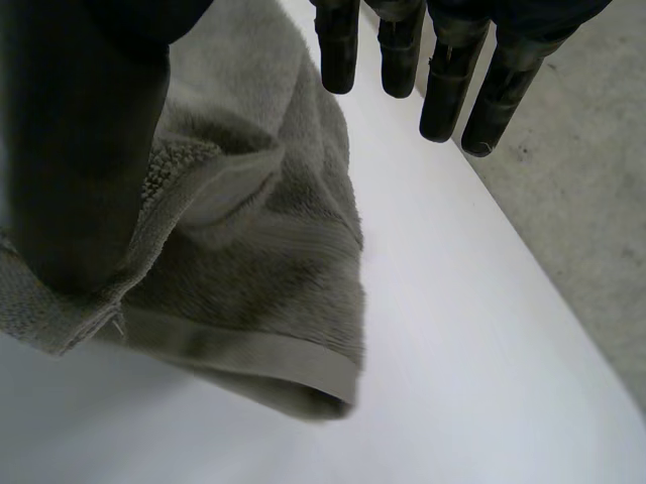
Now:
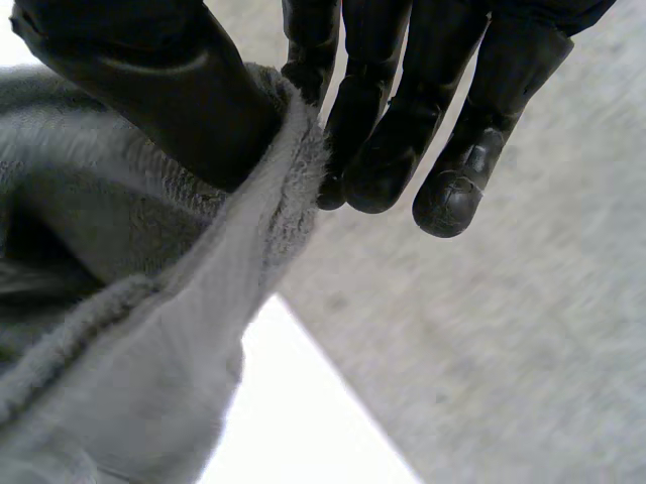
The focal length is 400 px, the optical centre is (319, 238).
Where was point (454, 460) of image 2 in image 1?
[629, 313]
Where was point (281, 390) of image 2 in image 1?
[467, 222]
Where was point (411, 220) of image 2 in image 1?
[632, 55]
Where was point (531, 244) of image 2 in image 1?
out of view
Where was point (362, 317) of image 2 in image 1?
[548, 167]
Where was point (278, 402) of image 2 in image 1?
[466, 231]
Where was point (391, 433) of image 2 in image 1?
[560, 282]
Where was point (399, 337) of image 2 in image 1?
[588, 189]
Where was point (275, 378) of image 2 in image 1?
[462, 211]
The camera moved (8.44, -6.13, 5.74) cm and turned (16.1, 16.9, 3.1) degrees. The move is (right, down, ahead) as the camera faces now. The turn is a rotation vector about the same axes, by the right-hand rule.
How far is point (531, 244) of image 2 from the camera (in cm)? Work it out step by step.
In image 1: out of view, so can't triangulate
Depth by eye ≈ 53.3 cm
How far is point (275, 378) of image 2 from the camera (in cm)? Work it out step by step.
In image 1: (462, 211)
Lens distortion: small
Corrected for the turn = (462, 211) rotated by (-16.1, -16.9, -3.1) degrees = (341, 319)
Shift in x = 341 − 275 = 66 px
Pixels from centre = 341 − 319 = 22 px
Depth = (focal length × move right − pixels from centre × move ahead) / shift = (400 × 8.44 − 22 × 5.74) / 66 = (3376 − 126.28) / 66 = 3249.72 / 66 = 49.2 cm
